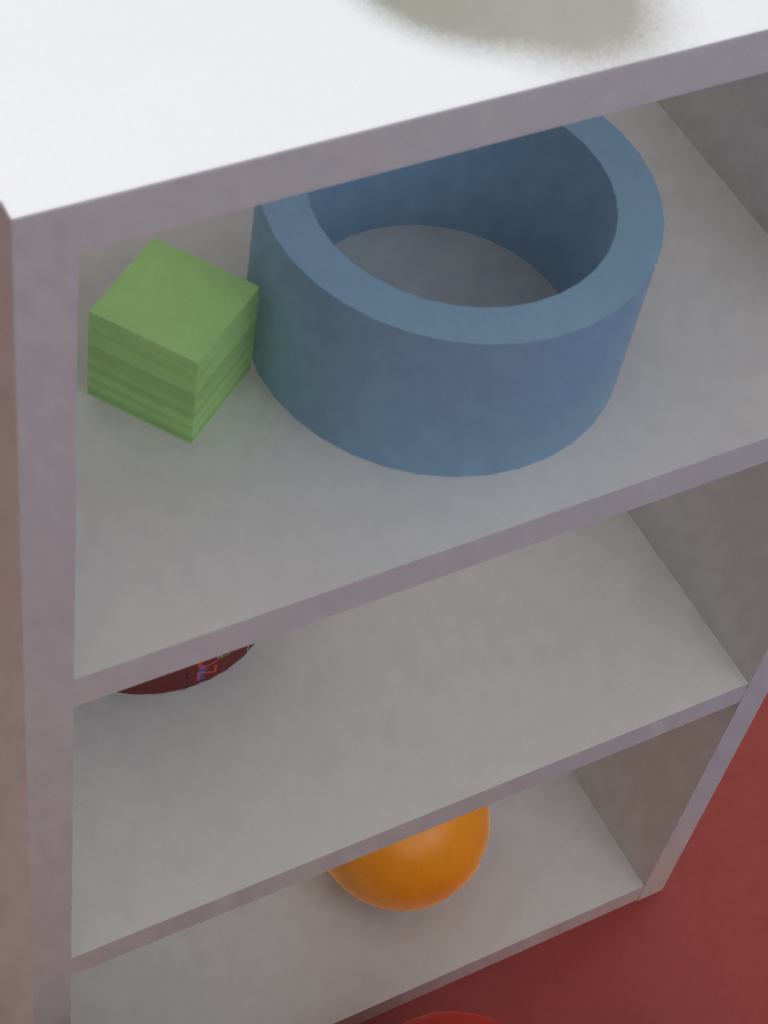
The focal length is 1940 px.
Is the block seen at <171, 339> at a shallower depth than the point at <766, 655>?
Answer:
Yes
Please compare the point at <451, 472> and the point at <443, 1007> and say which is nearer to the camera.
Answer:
Pretty sure it's the point at <451, 472>.
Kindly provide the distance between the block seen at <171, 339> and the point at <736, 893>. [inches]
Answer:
About 15.8 in apart.
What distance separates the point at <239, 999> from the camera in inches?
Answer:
The depth is 27.1 in.
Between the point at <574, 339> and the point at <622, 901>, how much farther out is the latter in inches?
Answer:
That's about 11.5 in.
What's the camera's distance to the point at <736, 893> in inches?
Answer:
Maybe 29.6 in.
